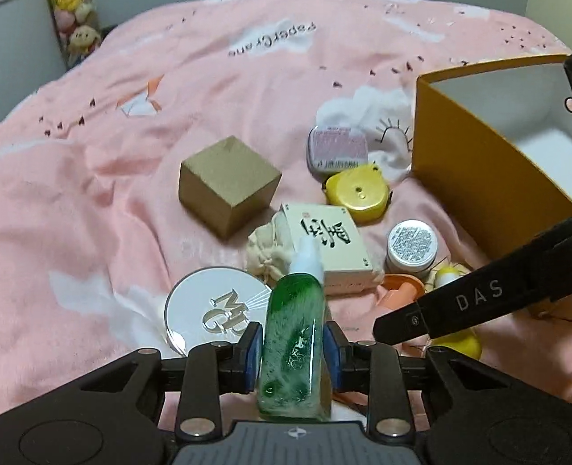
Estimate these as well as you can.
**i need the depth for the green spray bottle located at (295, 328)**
I'd estimate 13.2 centimeters.

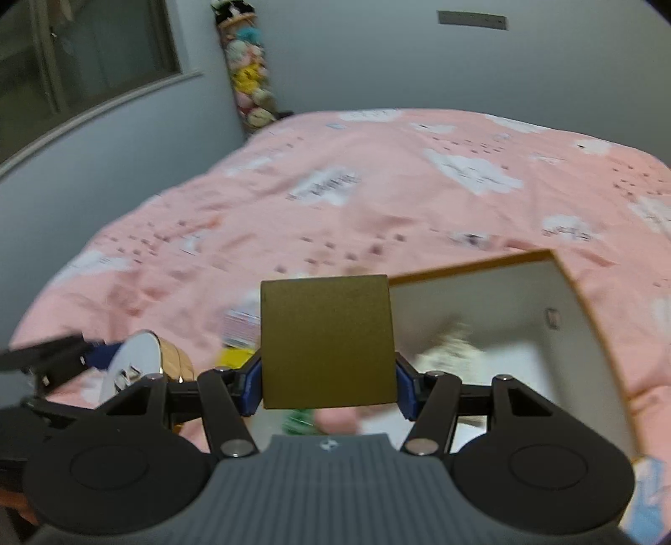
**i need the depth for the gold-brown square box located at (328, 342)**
I'd estimate 12.0 centimeters.

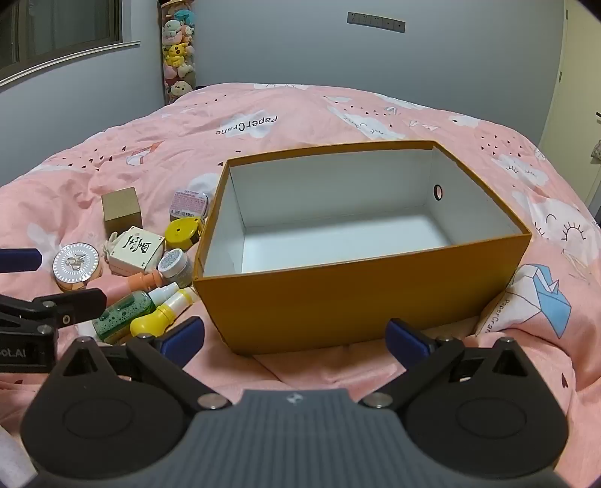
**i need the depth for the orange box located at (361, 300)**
I'd estimate 21.8 centimeters.

